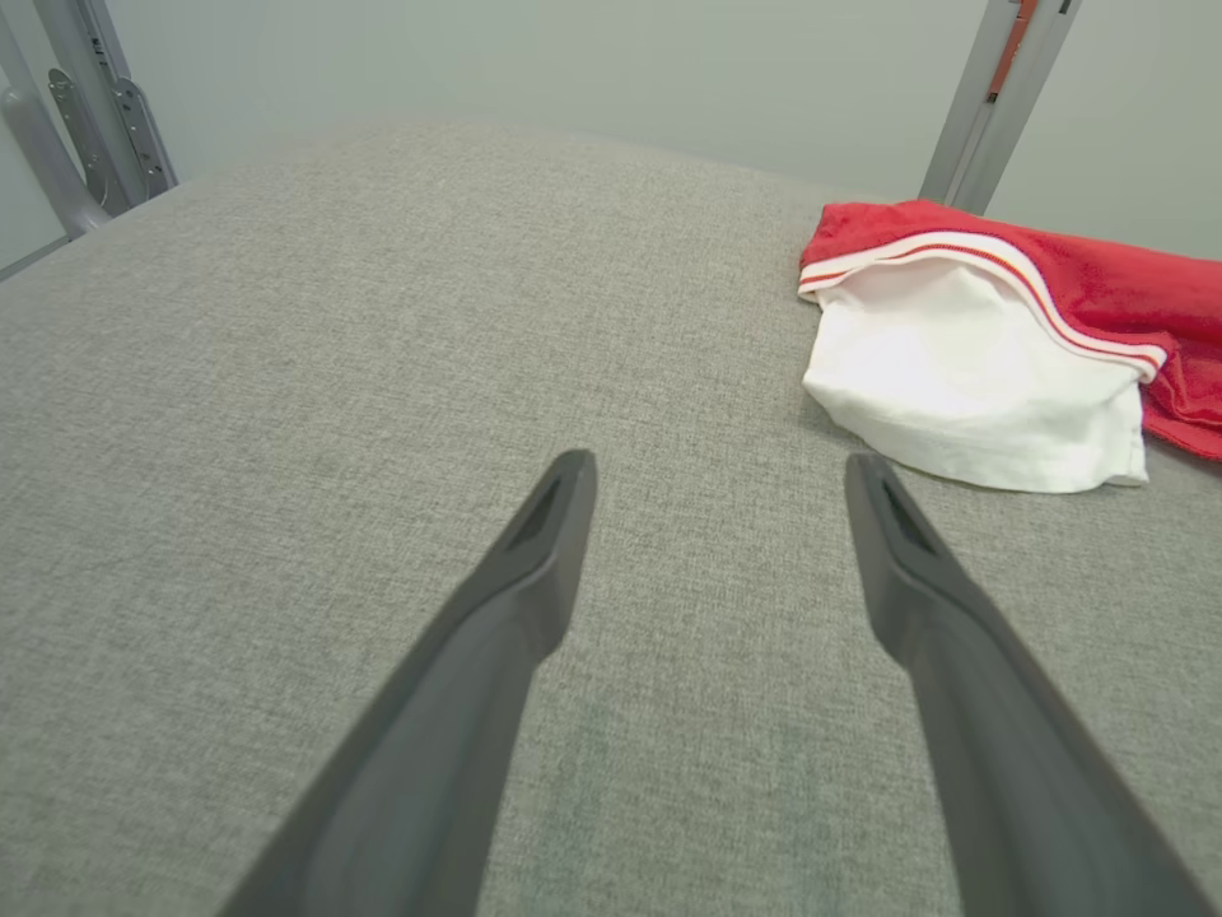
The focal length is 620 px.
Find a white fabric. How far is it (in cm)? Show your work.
Pixel: (941, 373)
Opposite edges: (816, 339), (1141, 411)
Apparent span = √((1141 - 816)² + (411 - 339)²) = 333 px
True span ≈ 11.7 cm
Depth = focal length · true span / apparent span = 620 · 11.7 / 333 = 21.8 cm
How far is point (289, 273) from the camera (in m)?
0.25
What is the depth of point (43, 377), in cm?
19.8
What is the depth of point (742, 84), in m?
0.66
